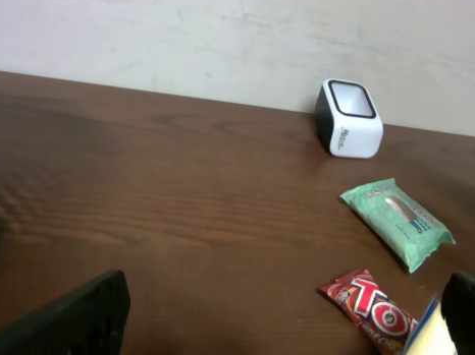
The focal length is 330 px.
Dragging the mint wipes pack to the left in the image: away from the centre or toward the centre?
Toward the centre

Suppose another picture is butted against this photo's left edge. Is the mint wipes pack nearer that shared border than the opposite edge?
No

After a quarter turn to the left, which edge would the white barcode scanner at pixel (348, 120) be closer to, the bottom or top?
Top

